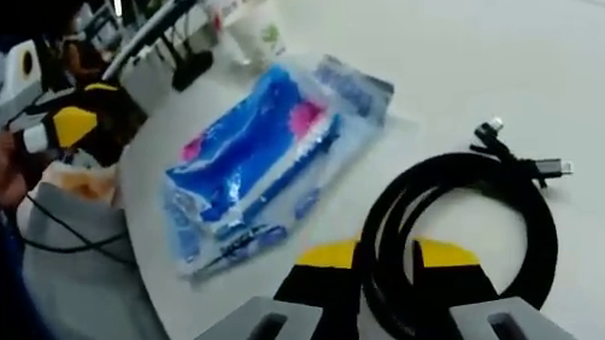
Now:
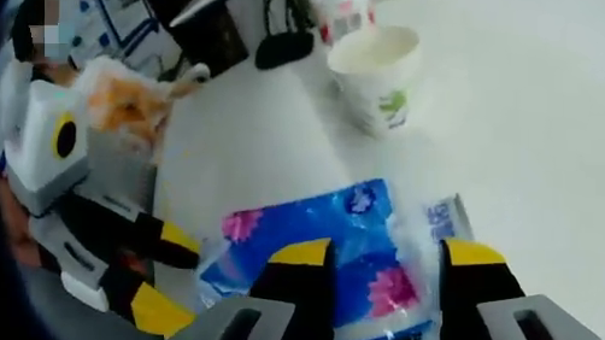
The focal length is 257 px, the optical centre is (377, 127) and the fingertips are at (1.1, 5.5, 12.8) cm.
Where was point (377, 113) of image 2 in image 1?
[264, 45]
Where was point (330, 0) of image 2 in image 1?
out of view
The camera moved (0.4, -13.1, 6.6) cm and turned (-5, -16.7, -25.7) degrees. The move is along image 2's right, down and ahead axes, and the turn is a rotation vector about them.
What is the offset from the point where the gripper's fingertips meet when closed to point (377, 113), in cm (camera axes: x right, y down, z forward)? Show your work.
Same point in image 1: (264, 45)
Lens distortion: too large to triangulate
Depth by eye ≈ 19.8 cm
Right of the camera = (x - centre x) × depth / focal length = (377 - 377) × 19.8 / 257 = 0.0 cm
Down from the camera = (y - centre y) × depth / focal length = (113 - 127) × 19.8 / 257 = -1.1 cm
Offset = (right, down, depth) - fingertips = (0.0, -1.1, 19.8) - (1.1, 5.5, 12.8) = (-1.1, -6.6, 7.0) cm
If I closed now, would that point be between the fingertips? no
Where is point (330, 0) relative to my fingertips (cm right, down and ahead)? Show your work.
Same point in image 1: out of view, so can't triangulate
Depth by eye ≈ 19.5 cm
Right of the camera ≈ -4.0 cm
Down from the camera ≈ -10.7 cm
Offset = (right, down, depth) - fingertips = (-4.0, -10.7, 19.5) - (1.1, 5.5, 12.8) = (-5.1, -16.2, 6.7) cm
If I closed now, would that point be between the fingertips? no
